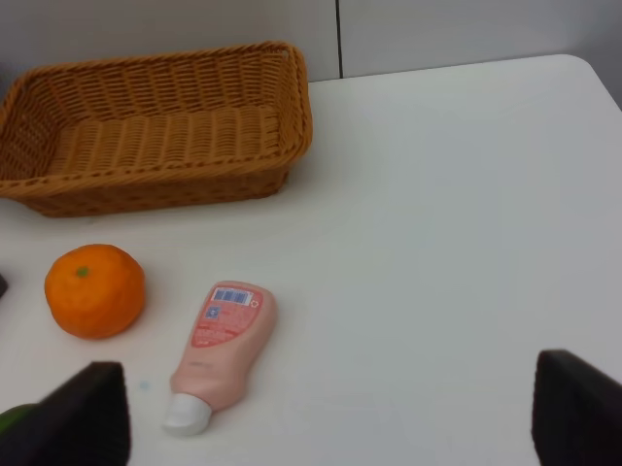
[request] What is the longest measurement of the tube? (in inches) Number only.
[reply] 4.3
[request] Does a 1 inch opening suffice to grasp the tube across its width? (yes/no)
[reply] no
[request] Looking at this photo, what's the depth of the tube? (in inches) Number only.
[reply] 15.0
